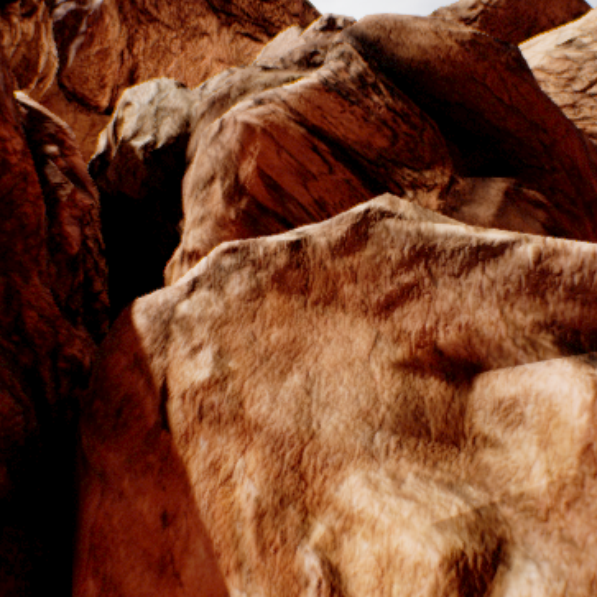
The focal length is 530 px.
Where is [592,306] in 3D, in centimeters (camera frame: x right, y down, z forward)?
(234, 6, 398)

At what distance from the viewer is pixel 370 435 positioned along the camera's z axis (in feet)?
15.7

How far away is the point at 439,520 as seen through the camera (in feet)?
13.2

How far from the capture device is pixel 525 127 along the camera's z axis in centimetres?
1074

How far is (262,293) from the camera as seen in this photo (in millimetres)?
5860

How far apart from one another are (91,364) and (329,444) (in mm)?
6005

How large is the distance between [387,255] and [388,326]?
0.73 meters

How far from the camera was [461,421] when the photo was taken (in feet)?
15.3

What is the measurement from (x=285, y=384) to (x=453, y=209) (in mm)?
5812

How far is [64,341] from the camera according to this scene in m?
7.69

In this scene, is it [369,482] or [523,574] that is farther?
[369,482]

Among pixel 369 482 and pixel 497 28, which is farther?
pixel 497 28

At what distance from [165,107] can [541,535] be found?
1386 cm

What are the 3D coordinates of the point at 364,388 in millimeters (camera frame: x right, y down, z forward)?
(651, 861, 5047)

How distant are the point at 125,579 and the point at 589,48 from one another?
4488 centimetres

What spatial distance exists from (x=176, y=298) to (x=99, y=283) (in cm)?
535

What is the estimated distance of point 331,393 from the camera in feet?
16.8

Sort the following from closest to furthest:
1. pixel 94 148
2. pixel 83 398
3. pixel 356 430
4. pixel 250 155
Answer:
1. pixel 356 430
2. pixel 83 398
3. pixel 250 155
4. pixel 94 148

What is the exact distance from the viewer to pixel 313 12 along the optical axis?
40453mm

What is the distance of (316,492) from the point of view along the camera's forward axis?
4655mm

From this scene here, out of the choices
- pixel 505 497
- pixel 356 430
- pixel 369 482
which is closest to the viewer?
pixel 505 497

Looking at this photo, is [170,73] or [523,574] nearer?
[523,574]

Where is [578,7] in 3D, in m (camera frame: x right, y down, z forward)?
(32.37, -33.66, 57.17)
